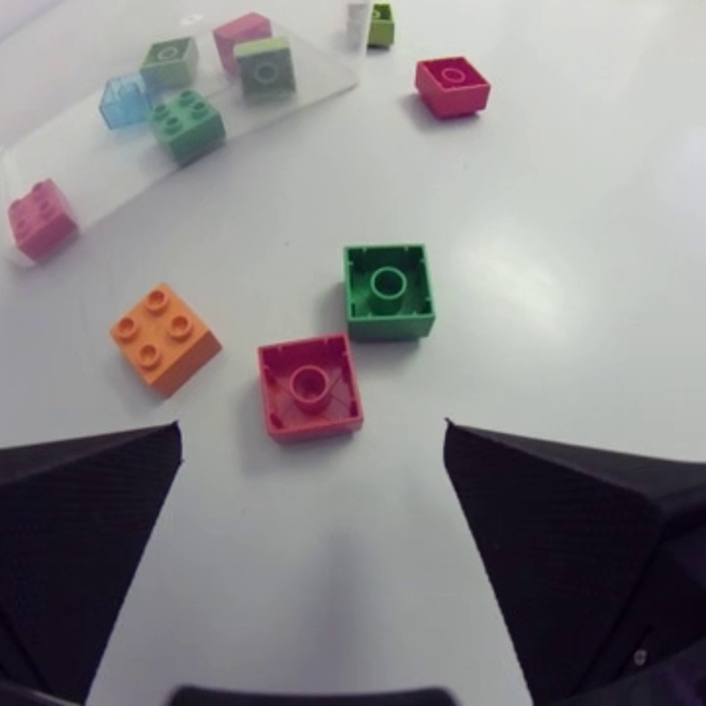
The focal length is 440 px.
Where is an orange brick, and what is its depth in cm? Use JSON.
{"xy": [167, 340], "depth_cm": 16.2}
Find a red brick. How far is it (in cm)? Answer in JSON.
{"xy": [312, 385], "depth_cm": 15.5}
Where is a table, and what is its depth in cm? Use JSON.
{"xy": [644, 236], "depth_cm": 18.6}
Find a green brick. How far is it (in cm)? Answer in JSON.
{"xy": [389, 293], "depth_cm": 17.3}
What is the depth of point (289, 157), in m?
0.219
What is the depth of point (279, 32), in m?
0.178
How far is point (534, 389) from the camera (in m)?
0.161
